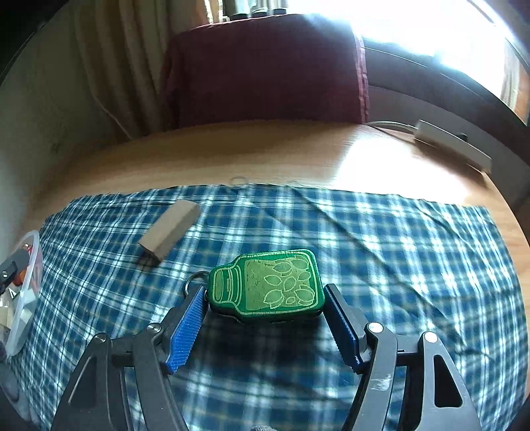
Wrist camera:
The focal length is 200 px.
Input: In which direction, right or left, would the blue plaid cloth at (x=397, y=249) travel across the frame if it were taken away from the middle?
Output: right
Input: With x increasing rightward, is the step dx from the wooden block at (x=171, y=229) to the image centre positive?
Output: yes
